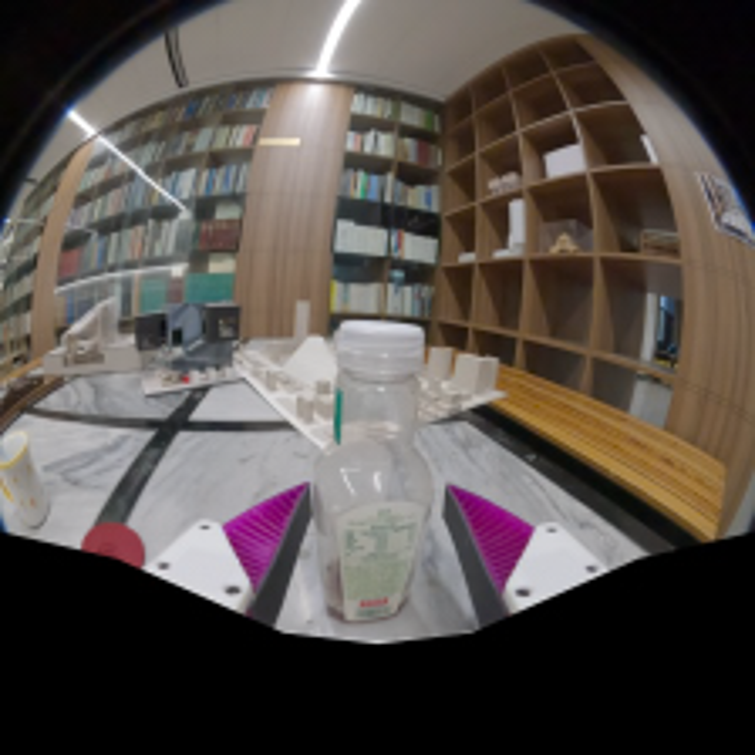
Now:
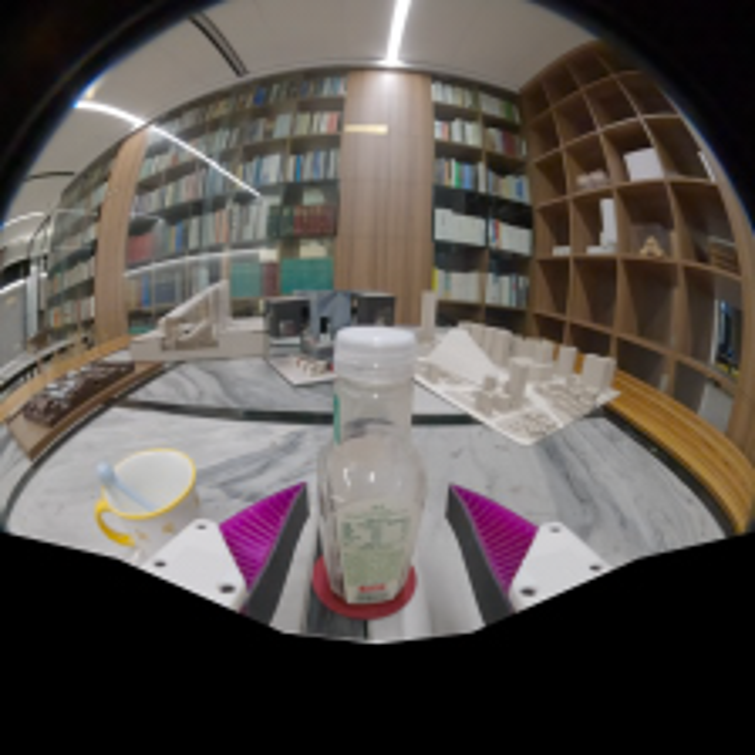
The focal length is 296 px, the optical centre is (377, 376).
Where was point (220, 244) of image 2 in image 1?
[135, 260]
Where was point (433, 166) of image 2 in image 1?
[339, 178]
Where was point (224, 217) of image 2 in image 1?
[139, 233]
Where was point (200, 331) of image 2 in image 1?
[91, 347]
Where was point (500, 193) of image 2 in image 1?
[406, 203]
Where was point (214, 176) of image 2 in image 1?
[136, 191]
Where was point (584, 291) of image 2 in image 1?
[490, 296]
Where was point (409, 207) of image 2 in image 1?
[311, 219]
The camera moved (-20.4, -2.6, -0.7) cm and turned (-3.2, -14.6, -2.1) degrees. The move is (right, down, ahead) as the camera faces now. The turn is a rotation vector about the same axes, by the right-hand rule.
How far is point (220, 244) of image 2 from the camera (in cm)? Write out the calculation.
In image 1: (135, 260)
Lens distortion: too large to triangulate
Depth ≈ 204.1 cm
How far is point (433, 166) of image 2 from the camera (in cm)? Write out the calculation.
In image 1: (339, 178)
Lens distortion: too large to triangulate
Depth ≈ 193.7 cm
